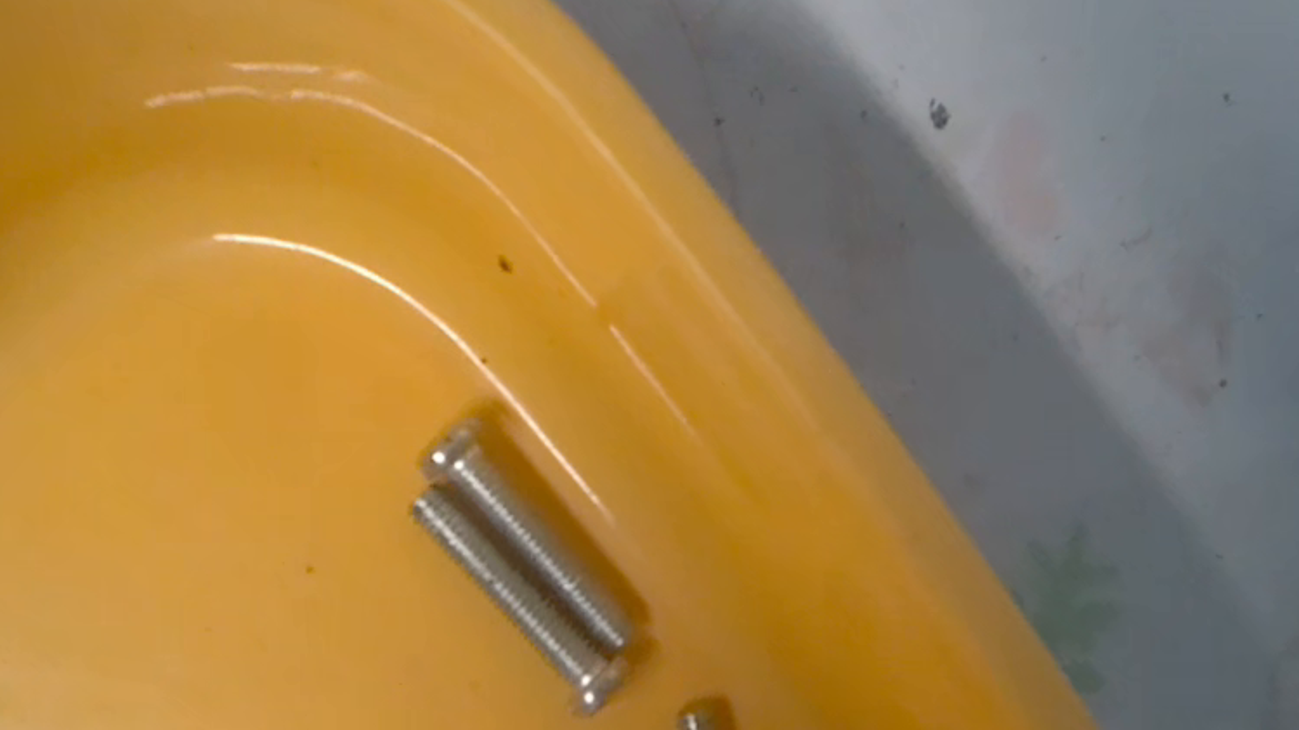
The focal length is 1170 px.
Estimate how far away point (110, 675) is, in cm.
14.0
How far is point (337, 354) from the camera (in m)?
0.147
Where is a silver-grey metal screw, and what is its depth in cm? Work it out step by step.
Position in the image: (448, 522)
Endpoints: (436, 491), (611, 698)
Apparent size = √((611 - 436)² + (698 - 491)²) = 271 px
Actual size ≈ 3.4 cm
Distance = focal length · actual size / apparent size = 1170 · 3.4 / 271 = 14.7 cm
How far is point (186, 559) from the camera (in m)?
0.142
